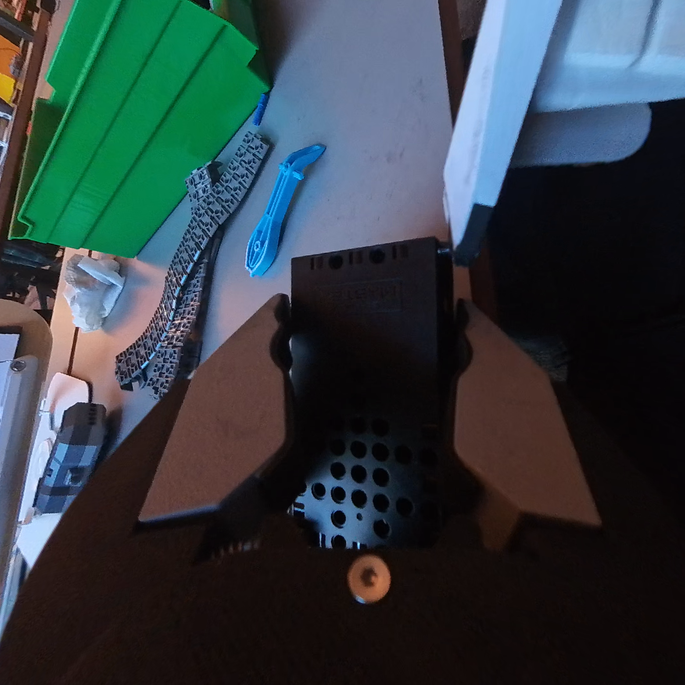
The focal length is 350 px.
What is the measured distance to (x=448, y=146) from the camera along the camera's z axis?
6.48 inches

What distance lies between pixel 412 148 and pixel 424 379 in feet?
0.44

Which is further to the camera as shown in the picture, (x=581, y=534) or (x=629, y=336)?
(x=629, y=336)

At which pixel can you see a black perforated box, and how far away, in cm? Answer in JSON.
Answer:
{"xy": [362, 275], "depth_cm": 11.8}

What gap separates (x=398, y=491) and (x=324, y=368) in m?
0.05

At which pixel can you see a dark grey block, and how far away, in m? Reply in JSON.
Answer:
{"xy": [73, 471], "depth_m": 0.365}

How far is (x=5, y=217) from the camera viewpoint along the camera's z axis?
60.05 inches

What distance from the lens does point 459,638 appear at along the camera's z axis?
4.4 centimetres

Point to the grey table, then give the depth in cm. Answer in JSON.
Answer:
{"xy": [362, 70], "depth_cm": 21.6}

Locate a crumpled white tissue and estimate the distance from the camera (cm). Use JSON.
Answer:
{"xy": [91, 298], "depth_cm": 44.9}

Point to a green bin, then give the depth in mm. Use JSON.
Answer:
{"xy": [143, 102], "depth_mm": 277}

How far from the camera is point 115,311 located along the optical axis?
1.479ft

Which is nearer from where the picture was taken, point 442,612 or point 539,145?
point 442,612

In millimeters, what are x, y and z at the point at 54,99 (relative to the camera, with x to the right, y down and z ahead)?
(-335, -288, 442)

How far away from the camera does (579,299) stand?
0.610 ft

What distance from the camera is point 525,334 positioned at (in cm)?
19.7

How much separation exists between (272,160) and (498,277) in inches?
7.48

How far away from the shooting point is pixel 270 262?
0.804 feet

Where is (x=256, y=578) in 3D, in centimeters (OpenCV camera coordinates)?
(-1.2, 3.3, 5.2)

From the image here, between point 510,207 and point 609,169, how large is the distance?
0.04 meters

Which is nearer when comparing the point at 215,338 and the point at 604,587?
the point at 604,587

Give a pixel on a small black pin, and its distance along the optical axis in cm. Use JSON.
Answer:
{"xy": [444, 250], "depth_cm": 11.1}

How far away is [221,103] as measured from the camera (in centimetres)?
28.9
